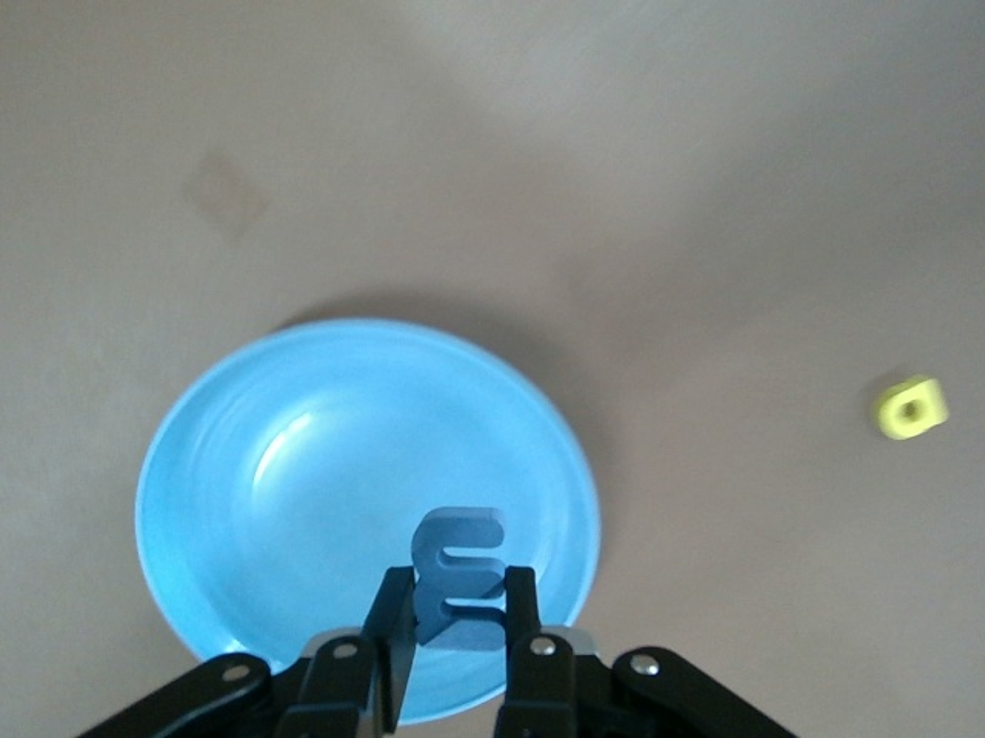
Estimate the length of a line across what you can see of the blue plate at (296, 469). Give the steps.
Actual span ≈ 18.9 cm
Edges: (136, 522), (580, 451)
Span in the image = √((580 - 136)² + (522 - 451)²) = 450 px
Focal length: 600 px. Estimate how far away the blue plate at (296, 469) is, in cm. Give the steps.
Depth = focal length × actual span / span in the image = 600 × 18.9 / 450 = 25.2 cm
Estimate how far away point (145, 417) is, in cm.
26.3
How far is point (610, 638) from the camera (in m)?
0.306
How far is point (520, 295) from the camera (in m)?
0.254
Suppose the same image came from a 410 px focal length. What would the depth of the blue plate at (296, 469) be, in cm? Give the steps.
Depth = focal length × actual span / span in the image = 410 × 18.9 / 450 = 17.2 cm
